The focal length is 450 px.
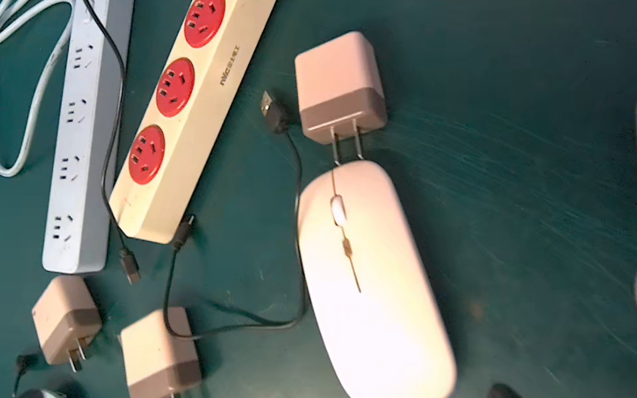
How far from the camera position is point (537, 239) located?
0.697 feet

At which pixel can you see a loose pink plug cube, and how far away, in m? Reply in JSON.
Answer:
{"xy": [340, 86], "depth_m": 0.232}

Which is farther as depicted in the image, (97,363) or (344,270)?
(97,363)

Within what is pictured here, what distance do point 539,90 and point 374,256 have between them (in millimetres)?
103

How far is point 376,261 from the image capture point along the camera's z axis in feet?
0.71

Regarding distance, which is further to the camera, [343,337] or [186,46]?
[186,46]

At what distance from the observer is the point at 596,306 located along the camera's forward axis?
0.20m

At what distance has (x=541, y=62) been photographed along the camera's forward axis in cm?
22.1

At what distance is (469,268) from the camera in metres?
0.22

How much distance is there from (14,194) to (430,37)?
38.7 centimetres

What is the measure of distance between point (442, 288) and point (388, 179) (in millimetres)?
54

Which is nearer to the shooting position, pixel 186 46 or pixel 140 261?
pixel 186 46

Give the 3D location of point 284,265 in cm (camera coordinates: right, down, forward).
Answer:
(-2.1, 3.5, 26.2)

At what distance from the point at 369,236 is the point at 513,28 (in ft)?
0.38

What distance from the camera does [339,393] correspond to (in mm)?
239

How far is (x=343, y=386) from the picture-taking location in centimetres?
22.1

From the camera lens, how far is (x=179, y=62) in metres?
0.28

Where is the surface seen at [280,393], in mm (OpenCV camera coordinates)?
(-23, 99, 252)
